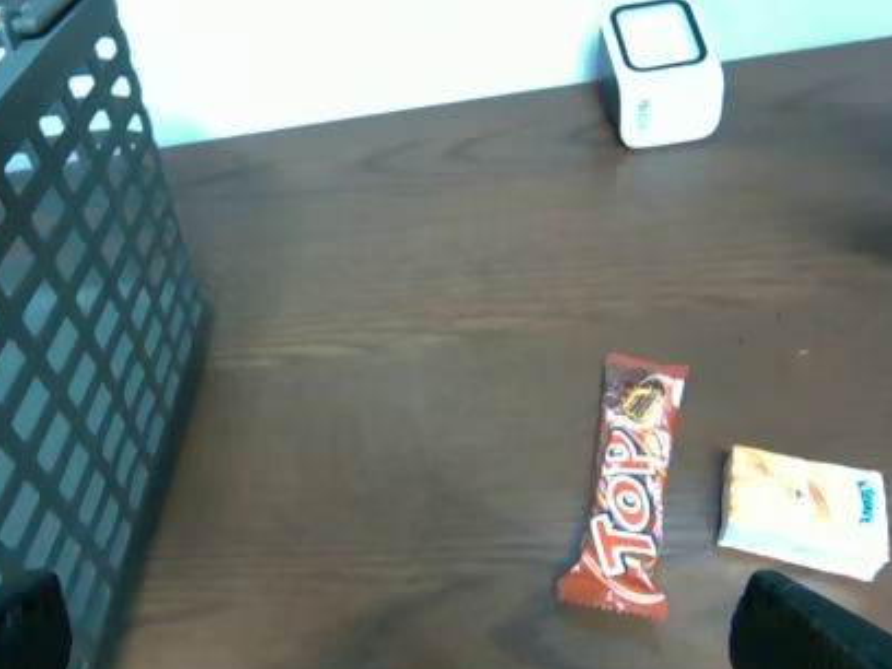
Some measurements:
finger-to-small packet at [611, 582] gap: 30.1cm
